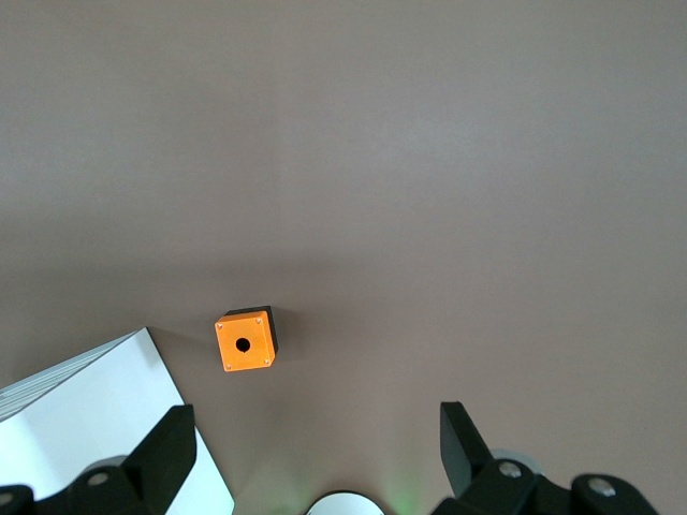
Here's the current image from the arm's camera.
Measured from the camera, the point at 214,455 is 71.4 centimeters away.
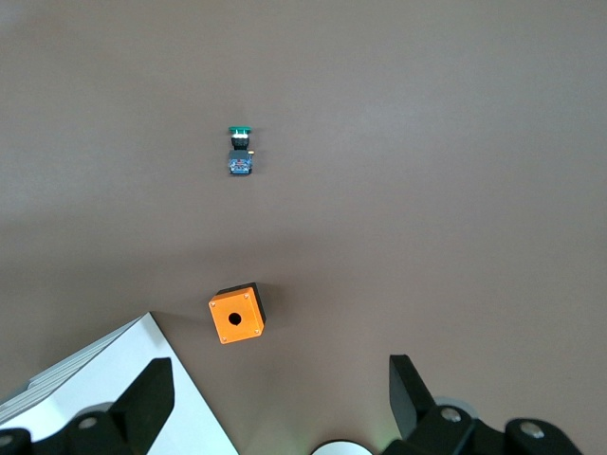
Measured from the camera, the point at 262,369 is 69.3 centimeters away.
